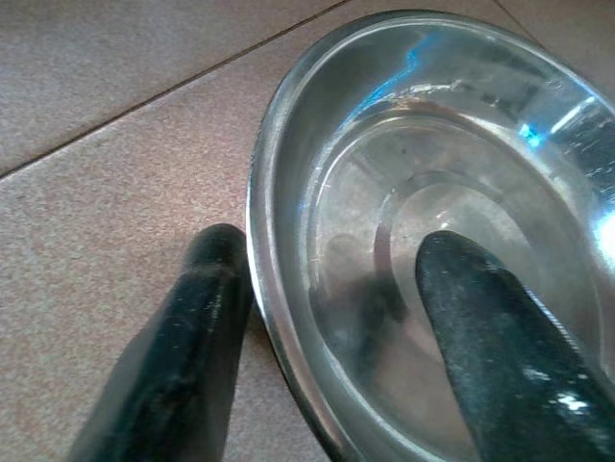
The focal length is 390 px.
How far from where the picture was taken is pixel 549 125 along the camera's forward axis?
6.23 inches

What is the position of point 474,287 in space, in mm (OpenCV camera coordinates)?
(32, 11, 75)

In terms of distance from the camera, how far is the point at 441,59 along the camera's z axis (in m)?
0.146

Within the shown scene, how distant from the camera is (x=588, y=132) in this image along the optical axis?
0.155 metres

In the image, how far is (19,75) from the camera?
118 millimetres

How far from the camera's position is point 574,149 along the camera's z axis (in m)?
0.158

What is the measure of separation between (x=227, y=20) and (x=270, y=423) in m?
0.141

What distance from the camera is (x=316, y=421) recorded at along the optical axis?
0.230 feet

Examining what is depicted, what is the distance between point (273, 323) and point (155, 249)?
54mm

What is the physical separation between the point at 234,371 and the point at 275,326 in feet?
0.052

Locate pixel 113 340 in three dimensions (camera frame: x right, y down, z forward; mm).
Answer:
(-50, 28, 101)

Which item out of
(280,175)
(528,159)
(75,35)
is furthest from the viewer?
(528,159)

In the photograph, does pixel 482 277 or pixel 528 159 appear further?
pixel 528 159

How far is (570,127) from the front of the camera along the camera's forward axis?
15.7 centimetres

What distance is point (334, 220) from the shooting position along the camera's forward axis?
5.08 inches

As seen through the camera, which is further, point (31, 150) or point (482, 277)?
point (31, 150)

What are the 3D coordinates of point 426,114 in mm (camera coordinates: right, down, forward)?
(47, -47, 154)

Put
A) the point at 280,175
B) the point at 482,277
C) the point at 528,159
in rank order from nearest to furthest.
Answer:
the point at 482,277 → the point at 280,175 → the point at 528,159

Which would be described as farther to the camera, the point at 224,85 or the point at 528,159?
the point at 528,159

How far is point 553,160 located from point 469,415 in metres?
0.133

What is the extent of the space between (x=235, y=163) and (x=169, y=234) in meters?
0.032

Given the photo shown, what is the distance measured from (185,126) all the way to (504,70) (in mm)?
124

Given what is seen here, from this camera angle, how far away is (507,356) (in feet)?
0.203
